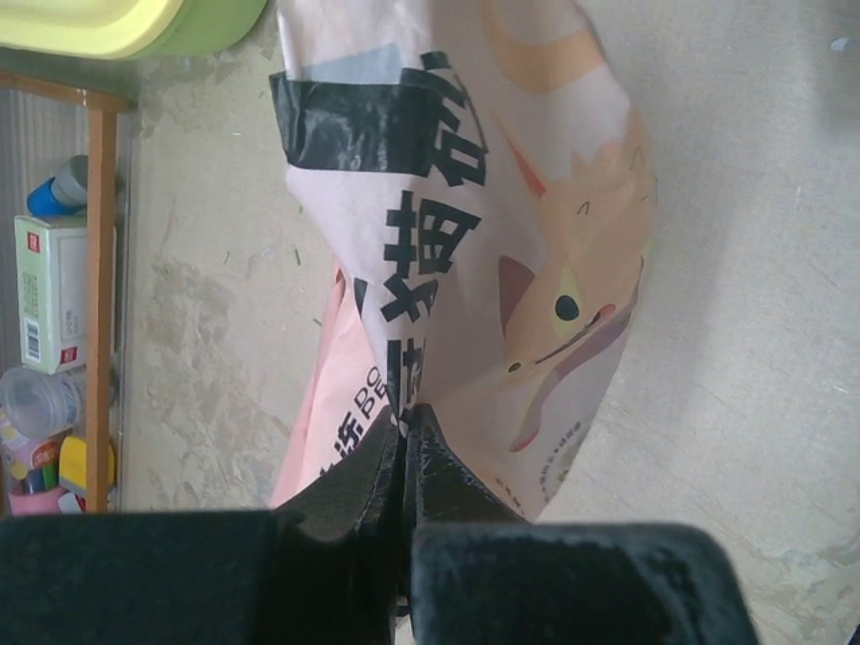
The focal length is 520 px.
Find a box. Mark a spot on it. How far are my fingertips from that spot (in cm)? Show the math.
Where the fingertips would meet: at (407, 415), depth: about 14.8 cm
Box: at (49, 245), depth: about 35.3 cm
Forward = object depth - fingertip depth = 35.3 - 14.8 = 20.5 cm
Right of the fingertips: about -25.7 cm
Down from the fingertips: about -8.1 cm
Total distance = sqrt(forward^2 + right^2 + down^2) = sqrt(20.5^2 + (-25.7)^2 + (-8.1)^2) = 33.9 cm
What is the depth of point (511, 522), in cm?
7.3
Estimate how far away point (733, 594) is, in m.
0.032
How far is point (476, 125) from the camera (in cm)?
12.1
